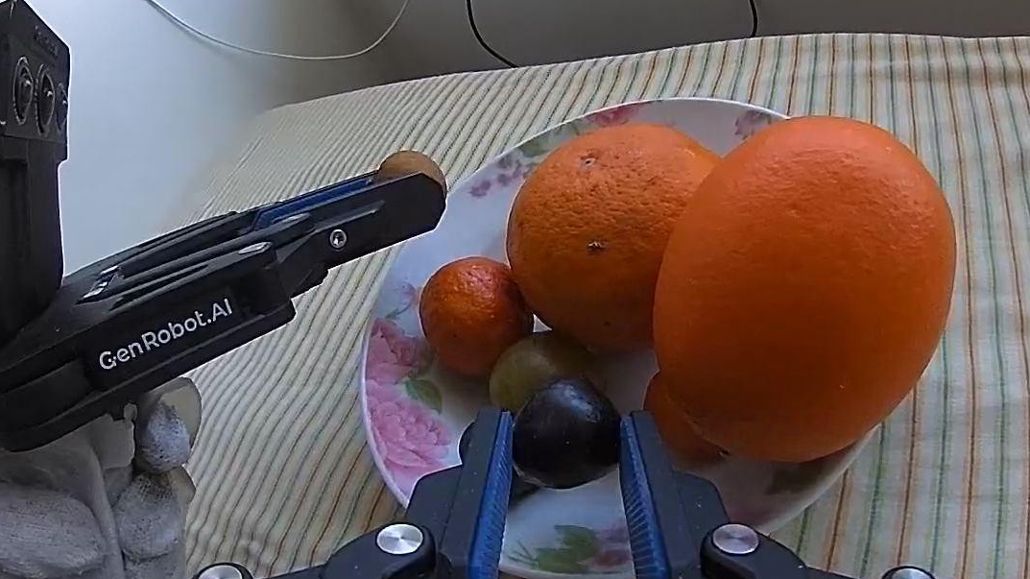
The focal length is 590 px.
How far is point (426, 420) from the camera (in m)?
0.182
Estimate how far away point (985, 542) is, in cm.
11.2
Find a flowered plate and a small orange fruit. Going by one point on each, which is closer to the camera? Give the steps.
Flowered plate: at (562, 535), depth ≈ 13.9 cm
Small orange fruit: at (471, 309), depth ≈ 17.7 cm
Depths: 13.9 < 17.7
Closer to the camera: flowered plate
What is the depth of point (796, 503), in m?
0.115
